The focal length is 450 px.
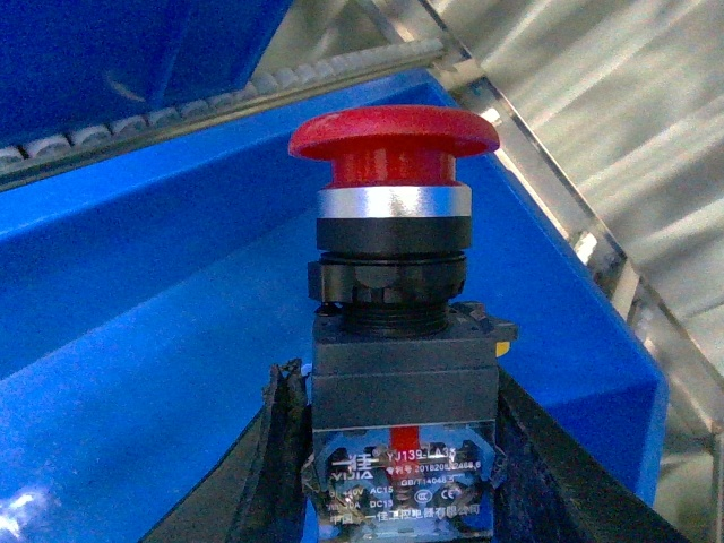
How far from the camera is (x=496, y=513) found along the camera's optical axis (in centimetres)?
8.9

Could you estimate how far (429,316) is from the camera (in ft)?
0.268

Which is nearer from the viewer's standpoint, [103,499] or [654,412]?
[103,499]

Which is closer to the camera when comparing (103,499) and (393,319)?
(393,319)

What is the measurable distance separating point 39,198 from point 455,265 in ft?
0.544

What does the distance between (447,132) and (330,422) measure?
0.053 meters

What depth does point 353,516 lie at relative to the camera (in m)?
0.081

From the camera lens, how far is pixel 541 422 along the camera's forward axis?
0.261 ft

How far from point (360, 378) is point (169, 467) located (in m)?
0.282

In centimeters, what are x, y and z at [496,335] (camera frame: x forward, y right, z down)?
(8.3, 2.5, 1.1)

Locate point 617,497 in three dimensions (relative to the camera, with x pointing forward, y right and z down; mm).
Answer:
(65, 37, 32)

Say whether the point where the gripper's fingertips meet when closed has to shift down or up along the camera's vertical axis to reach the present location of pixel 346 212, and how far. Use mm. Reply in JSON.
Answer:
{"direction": "up", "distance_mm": 34}

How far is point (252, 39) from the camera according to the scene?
423 millimetres

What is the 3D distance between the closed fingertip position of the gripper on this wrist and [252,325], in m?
0.291

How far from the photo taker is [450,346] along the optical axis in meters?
0.080

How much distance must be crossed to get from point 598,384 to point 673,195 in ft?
1.911

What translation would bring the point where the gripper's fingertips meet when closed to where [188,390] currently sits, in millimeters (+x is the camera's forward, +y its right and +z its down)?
(226, -135, 60)

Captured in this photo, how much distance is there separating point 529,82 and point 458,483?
925mm

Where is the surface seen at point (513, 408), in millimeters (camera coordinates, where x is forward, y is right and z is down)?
(83, 28, 24)

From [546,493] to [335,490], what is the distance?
0.117 ft

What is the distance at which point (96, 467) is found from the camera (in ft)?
0.913

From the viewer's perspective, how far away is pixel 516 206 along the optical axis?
1.328ft

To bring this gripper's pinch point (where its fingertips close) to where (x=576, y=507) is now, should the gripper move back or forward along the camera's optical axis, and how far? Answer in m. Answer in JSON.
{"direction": "back", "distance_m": 0.036}

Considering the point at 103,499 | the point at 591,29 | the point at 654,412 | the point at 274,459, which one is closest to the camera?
the point at 274,459

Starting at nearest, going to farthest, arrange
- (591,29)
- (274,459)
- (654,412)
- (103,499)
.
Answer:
(274,459), (103,499), (654,412), (591,29)

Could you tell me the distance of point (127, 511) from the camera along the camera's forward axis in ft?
0.918

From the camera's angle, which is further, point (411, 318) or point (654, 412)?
point (654, 412)
